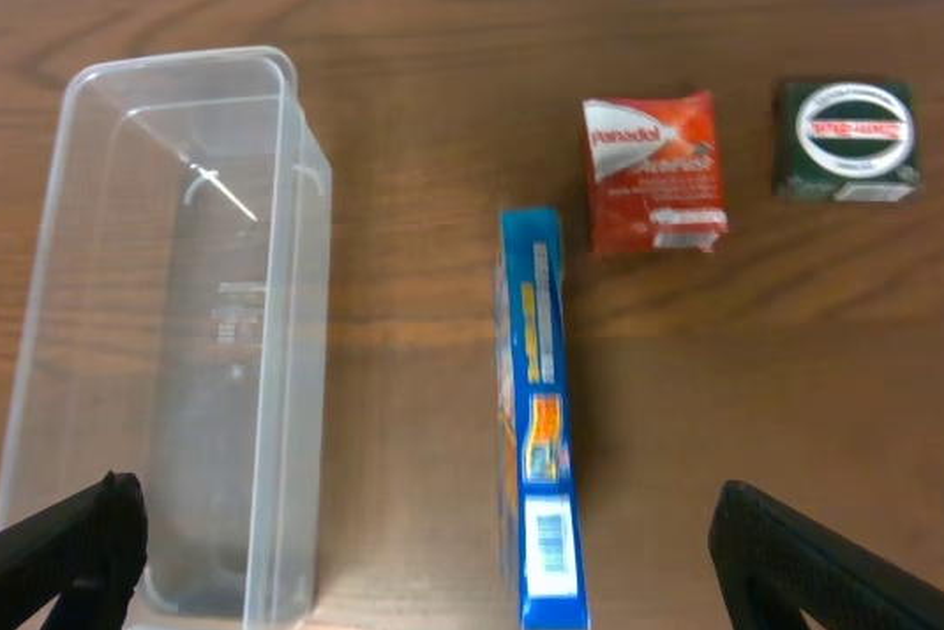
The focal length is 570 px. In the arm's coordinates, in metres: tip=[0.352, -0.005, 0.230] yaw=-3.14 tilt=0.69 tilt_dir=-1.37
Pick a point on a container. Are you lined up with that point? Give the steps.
Container: pixel (168, 389)
Where the gripper would land if it went straight down: (496, 478)
Error right in the image ≈ -0.211 m
Error up in the image ≈ 0.051 m
Image right, in the arm's axes = (cos(yaw), sin(yaw)) = (cos(-3.14), sin(-3.14)) = (-1.000, -0.002)
Image up, in the arm's axes = (-sin(yaw), cos(yaw)) = (0.002, -1.000)
Move = error right * image right + error up * image up = -0.211 * (-1.000, -0.002) + 0.051 * (0.002, -1.000) = (0.211, -0.051) m
Goal = tip + move = (0.352, -0.005) + (0.211, -0.051) = (0.563, -0.056) m
Length of the move = sqrt(0.211^2 + (-0.051)^2) = 0.217 m
Lined up (within 0.02 m)? 0.217 >= 0.02, so no
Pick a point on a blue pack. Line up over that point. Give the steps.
Blue pack: pixel (540, 528)
Where the gripper would land if it went straight down: (496, 478)
Error right in the image ≈ 0.021 m
Error up in the image ≈ -0.016 m
Image right, in the arm's axes = (cos(yaw), sin(yaw)) = (cos(-3.14), sin(-3.14)) = (-1.000, -0.002)
Image up, in the arm's axes = (-sin(yaw), cos(yaw)) = (0.002, -1.000)
Move = error right * image right + error up * image up = 0.021 * (-1.000, -0.002) + (-0.016) * (0.002, -1.000) = (-0.021, 0.016) m
Goal = tip + move = (0.352, -0.005) + (-0.021, 0.016) = (0.331, 0.011) m
Length of the move = sqrt((-0.021)^2 + 0.016^2) = 0.026 m
Lined up already (within 0.02 m)? 0.026 >= 0.02, so no
